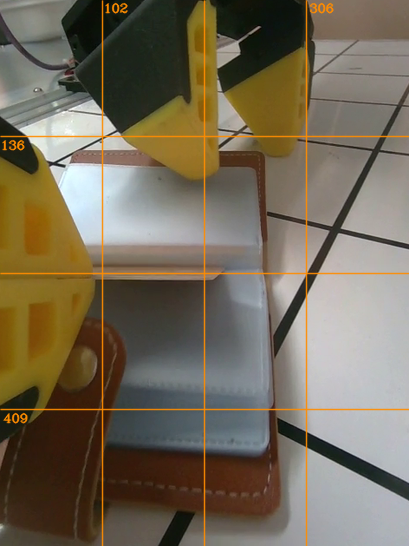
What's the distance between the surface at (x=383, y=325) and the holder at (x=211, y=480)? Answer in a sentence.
In the real scene, the surface at (x=383, y=325) and the holder at (x=211, y=480) are separated by 3.0 in, point to point.
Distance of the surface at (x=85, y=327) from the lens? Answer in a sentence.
From where the picture was taken, the surface at (x=85, y=327) is about 3.4 in away.
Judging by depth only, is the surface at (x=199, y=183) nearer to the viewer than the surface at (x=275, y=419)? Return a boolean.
False
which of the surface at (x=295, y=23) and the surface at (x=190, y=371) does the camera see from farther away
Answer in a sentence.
In terms of distance to the camera, between the surface at (x=295, y=23) and the surface at (x=190, y=371) the larger belongs to the surface at (x=295, y=23).
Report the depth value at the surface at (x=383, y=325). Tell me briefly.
The depth at the surface at (x=383, y=325) is 4.7 in.
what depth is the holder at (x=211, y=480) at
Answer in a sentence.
The photo places the holder at (x=211, y=480) at a depth of 3.2 in.
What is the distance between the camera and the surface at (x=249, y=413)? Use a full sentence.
The camera's distance to the surface at (x=249, y=413) comes out to 3.5 in.
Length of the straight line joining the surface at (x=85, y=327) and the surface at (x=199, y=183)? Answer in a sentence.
The segment joining the surface at (x=85, y=327) and the surface at (x=199, y=183) has a length of 3.7 in.
